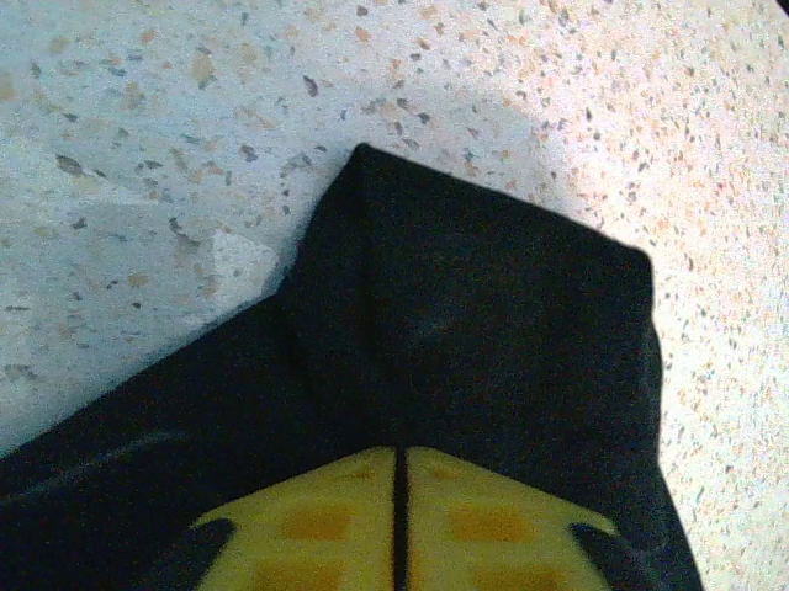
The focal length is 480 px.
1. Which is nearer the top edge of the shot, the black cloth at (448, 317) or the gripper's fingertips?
the black cloth at (448, 317)
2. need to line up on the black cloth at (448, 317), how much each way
1.0 cm to the right and 2.0 cm up
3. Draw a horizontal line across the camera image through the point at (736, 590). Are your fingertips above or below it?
above
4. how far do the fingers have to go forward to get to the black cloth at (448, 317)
2.5 cm
